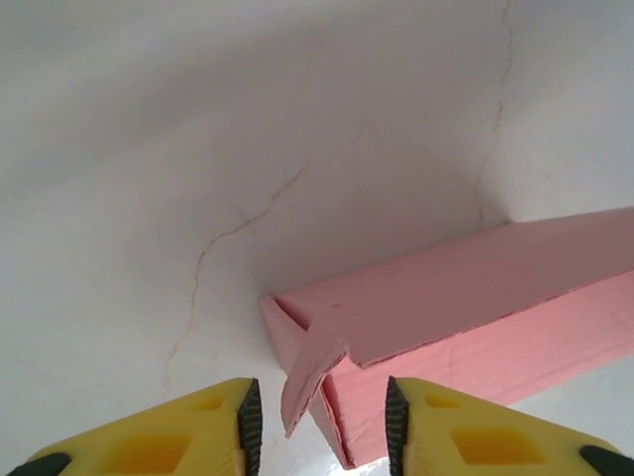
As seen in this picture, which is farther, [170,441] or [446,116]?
[446,116]

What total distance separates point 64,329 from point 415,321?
169 mm

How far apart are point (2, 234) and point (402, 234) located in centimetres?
19.5

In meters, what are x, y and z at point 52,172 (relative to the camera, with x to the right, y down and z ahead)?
(-0.122, -0.030, 0.214)

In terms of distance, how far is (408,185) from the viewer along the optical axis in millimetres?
260

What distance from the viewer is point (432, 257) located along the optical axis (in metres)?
0.23

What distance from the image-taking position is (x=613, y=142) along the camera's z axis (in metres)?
0.30

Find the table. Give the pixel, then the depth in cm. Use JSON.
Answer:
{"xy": [112, 118], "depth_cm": 22.0}

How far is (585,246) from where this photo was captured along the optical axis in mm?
168

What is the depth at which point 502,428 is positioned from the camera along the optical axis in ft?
0.23

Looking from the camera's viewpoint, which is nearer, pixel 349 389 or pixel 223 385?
pixel 223 385

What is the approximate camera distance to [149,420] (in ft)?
0.24

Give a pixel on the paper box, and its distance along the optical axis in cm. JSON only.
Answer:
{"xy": [508, 287], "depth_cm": 14.7}

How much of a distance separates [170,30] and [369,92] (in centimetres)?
10.5

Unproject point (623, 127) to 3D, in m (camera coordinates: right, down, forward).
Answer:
(0.197, -0.071, 0.298)

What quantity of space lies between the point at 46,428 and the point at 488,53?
30.3 cm

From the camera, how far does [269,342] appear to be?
244 millimetres

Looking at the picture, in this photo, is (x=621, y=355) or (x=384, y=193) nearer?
(x=621, y=355)

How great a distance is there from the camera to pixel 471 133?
269mm
